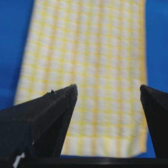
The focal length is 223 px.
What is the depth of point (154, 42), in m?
0.286
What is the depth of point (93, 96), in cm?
24.0
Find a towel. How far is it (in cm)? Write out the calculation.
Pixel: (86, 70)
Opposite edges: (19, 78), (145, 78)
Size in the image = 145 - 19 = 126 px
Physical size ≈ 13.9 cm
Distance = focal length × physical size / size in the image = 223 × 13.9 / 126 = 24.6 cm
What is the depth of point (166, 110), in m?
0.100
